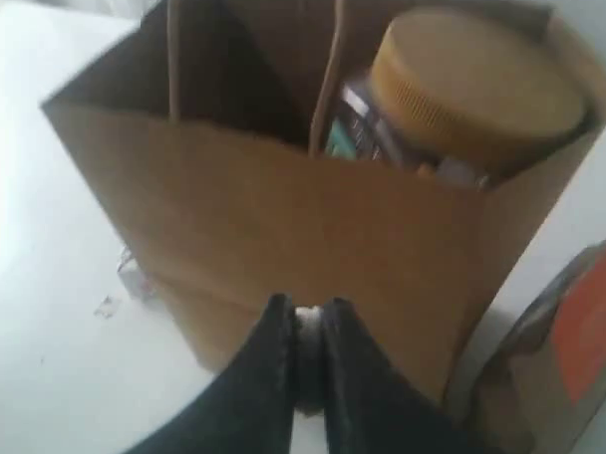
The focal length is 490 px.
i need the depth for the spot at (169, 105)
Answer in cm. Answer in JSON.
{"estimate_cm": 29.0}
Work out how far the spot at (387, 308) is from the camera's viewpoint. Answer in cm. Answer in JSON.
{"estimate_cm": 24.3}
Is the spot at (323, 391) or is the spot at (558, 215) the farther one from the camera? Answer in JSON.
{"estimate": "spot at (558, 215)"}
